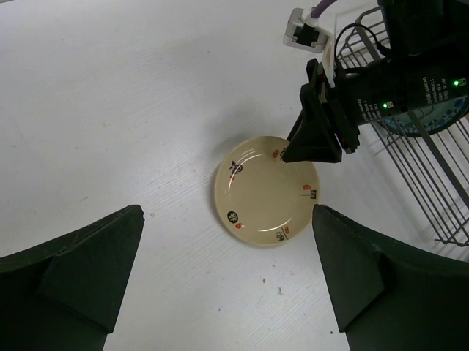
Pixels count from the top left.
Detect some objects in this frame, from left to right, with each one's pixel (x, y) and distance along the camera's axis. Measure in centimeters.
1. beige plate: [262, 199], 41.1 cm
2. metal wire dish rack: [434, 167], 53.7 cm

